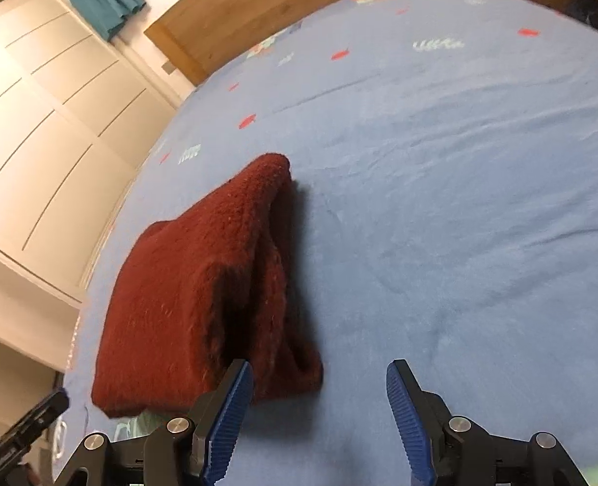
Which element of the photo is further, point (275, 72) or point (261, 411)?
point (275, 72)

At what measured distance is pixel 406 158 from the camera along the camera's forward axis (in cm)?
26.5

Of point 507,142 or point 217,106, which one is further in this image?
point 217,106

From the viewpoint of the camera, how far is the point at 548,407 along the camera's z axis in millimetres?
100

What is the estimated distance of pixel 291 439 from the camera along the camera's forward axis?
0.170m

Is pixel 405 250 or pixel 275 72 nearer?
pixel 405 250

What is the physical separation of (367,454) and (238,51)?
1.853 metres

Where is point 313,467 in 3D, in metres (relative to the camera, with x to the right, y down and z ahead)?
(0.007, 0.139, 0.152)

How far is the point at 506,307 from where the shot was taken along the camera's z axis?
0.481 ft

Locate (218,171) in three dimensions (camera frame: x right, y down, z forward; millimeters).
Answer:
(-133, -121, 485)

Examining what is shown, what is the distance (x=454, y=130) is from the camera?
0.838ft

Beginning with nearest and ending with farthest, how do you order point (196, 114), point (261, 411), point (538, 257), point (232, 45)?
1. point (538, 257)
2. point (261, 411)
3. point (196, 114)
4. point (232, 45)

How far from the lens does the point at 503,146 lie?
0.214 m

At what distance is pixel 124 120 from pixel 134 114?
9.8 cm

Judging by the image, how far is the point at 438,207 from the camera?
21.5 centimetres

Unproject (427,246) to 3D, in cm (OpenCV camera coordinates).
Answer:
(9.0, 0.1, 20.1)

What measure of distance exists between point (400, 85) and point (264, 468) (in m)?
0.448

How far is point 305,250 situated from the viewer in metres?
0.264

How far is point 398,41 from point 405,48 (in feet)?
0.182

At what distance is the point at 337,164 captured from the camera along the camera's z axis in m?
0.315

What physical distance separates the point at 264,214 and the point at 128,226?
0.594 metres

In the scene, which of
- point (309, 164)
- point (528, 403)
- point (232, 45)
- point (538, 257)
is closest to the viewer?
point (528, 403)

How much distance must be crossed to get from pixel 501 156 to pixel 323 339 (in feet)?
0.692
